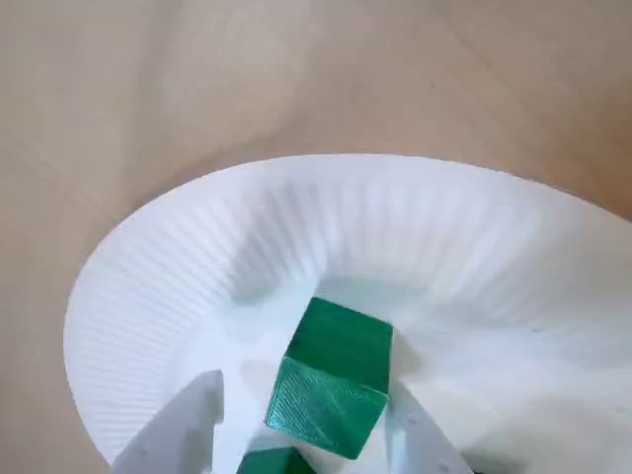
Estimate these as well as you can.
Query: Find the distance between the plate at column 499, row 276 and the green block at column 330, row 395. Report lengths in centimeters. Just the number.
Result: 4.6
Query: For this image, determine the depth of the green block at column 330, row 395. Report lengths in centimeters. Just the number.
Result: 7.8
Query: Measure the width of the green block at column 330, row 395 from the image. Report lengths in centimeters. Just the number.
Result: 2.4
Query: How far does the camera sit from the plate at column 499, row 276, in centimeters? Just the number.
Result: 7.5
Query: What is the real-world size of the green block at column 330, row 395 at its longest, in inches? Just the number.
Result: 1.4
